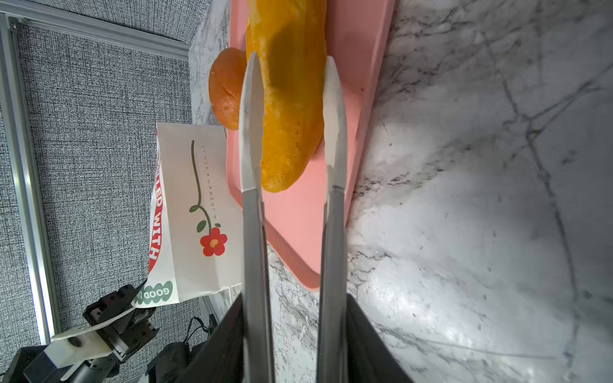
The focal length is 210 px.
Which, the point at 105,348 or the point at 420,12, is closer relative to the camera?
the point at 420,12

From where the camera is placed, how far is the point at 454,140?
108mm

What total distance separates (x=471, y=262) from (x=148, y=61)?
2.881 feet

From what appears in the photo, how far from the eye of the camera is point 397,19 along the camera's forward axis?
12.6cm

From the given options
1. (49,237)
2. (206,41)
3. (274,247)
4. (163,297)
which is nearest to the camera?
(274,247)

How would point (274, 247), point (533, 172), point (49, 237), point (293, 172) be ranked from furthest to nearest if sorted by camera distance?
point (49, 237) > point (274, 247) > point (293, 172) > point (533, 172)

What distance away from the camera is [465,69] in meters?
0.102

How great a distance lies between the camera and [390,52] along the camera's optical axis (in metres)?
0.131

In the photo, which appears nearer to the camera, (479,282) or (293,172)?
(479,282)

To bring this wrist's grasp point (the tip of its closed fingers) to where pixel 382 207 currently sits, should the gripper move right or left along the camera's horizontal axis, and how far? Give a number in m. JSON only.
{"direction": "right", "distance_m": 0.058}

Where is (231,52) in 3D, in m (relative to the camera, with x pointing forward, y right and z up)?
(0.258, -0.079, 0.148)

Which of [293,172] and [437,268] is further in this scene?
[293,172]

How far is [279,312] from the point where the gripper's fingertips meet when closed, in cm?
21.3

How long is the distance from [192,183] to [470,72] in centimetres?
35.9

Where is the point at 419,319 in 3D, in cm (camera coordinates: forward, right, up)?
(12.9, 7.3, -7.6)

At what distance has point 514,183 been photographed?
0.091m

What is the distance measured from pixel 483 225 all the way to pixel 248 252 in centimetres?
10.8

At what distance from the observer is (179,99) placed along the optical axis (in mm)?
726

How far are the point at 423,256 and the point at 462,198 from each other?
38mm

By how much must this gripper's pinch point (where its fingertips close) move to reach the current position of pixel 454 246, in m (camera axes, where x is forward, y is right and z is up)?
(0.016, 0.082, 0.020)

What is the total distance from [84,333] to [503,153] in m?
0.483

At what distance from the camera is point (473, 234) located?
0.104 metres

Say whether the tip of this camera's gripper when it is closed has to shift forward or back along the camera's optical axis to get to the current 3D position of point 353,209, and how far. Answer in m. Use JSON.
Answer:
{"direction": "forward", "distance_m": 0.070}

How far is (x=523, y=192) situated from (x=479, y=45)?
0.064 m

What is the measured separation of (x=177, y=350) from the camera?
501mm

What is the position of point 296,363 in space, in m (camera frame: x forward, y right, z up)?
(0.253, -0.001, -0.199)

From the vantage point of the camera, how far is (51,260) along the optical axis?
0.592 metres
